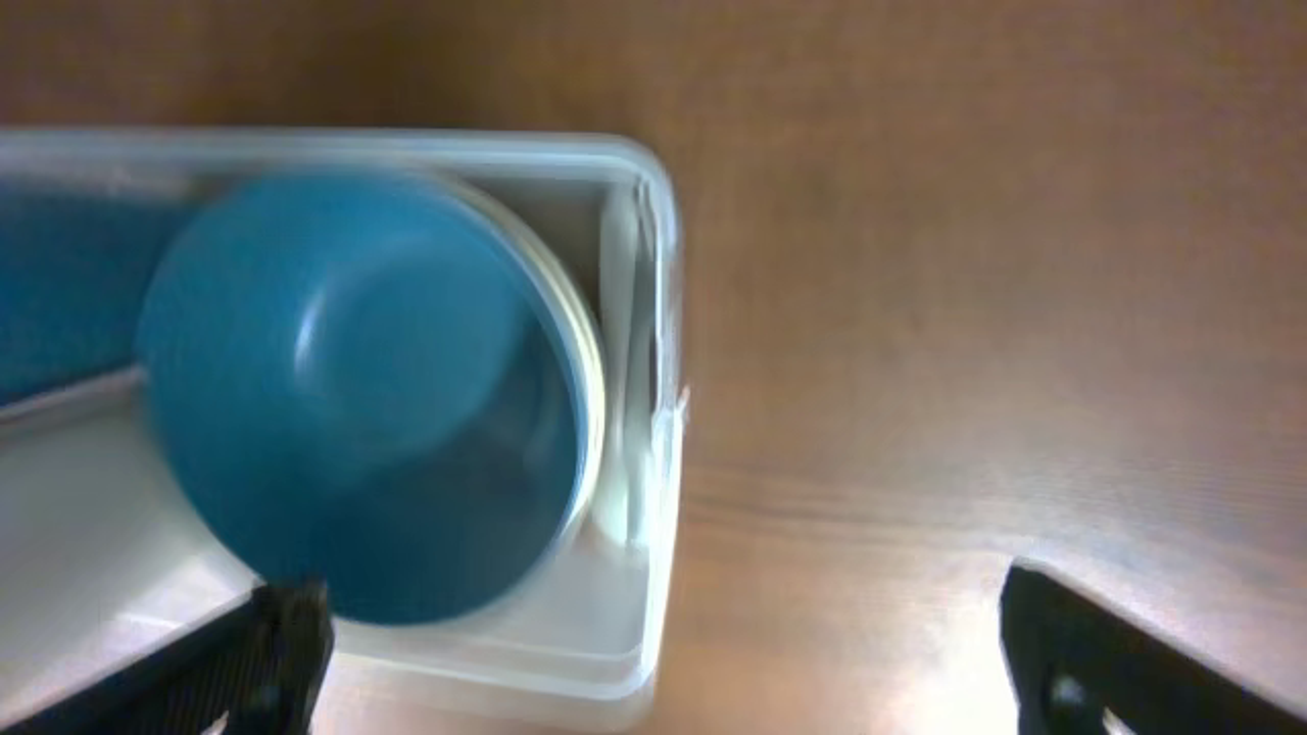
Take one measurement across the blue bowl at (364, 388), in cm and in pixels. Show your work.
Physical size ≈ 16.5 cm
Opposite edges: (250, 184), (477, 606)
Size in the image = √((477 - 250)² + (606 - 184)²) = 479 px
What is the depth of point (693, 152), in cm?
27.8
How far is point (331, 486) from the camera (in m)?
0.289
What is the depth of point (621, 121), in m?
0.281
